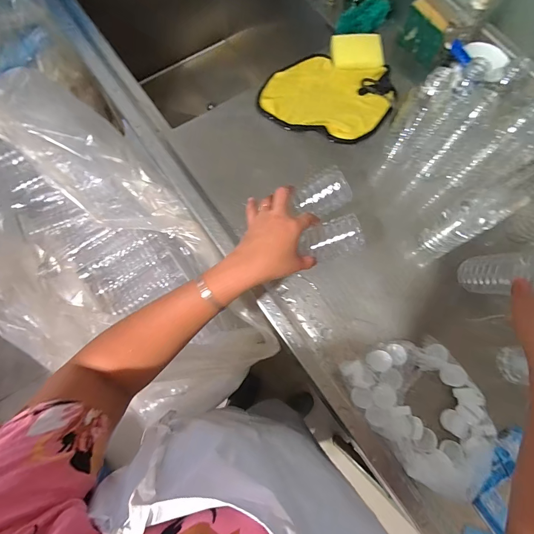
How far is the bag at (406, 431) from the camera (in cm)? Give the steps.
Endpoints: (368, 351), (477, 494)
True size ≈ 26.5 cm
Size in pixels = √((477 − 368)² + (494 − 351)²) = 180 px
Focal length ≈ 330 px
Depth = focal length × true size / size in pixels = 330 × 26.5 / 180 = 48.6 cm
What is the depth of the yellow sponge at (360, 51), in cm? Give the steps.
Endpoints: (329, 52), (383, 50)
True size ≈ 10.9 cm
Size in pixels = √((383 − 329)² + (52 − 50)²) = 54 px
Depth = focal length × true size / size in pixels = 330 × 10.9 / 54 = 66.6 cm
